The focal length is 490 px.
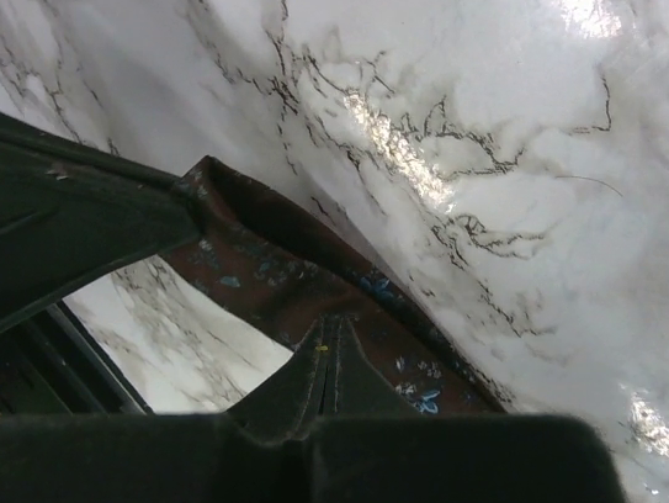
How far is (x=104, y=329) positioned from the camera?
0.262 m

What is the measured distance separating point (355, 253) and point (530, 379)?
0.074 meters

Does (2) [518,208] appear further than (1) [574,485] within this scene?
Yes

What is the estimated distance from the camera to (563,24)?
129 millimetres

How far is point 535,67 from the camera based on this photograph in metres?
0.135

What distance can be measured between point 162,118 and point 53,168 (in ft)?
0.289

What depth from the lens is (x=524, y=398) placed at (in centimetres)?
16.6

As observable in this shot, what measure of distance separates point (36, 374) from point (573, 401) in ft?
0.967

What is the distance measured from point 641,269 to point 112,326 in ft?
0.793

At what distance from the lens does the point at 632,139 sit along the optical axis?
0.129 meters

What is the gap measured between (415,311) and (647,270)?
0.074m

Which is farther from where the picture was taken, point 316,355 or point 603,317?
point 603,317

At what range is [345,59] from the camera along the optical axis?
159 millimetres

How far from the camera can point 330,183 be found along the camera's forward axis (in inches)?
6.88

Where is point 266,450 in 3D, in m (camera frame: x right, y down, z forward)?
(-0.006, 0.017, 0.041)

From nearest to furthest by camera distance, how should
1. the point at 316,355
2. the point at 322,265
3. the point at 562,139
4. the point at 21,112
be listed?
1. the point at 316,355
2. the point at 562,139
3. the point at 322,265
4. the point at 21,112

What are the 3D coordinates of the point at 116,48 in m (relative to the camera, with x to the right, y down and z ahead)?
(-0.088, -0.082, 0.200)

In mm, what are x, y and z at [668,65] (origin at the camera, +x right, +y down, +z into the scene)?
(86, -48, 121)

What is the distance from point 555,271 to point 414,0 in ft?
0.305

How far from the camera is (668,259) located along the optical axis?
134 mm

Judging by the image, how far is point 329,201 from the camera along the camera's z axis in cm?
17.7

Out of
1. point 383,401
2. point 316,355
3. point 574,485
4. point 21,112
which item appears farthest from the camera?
point 21,112
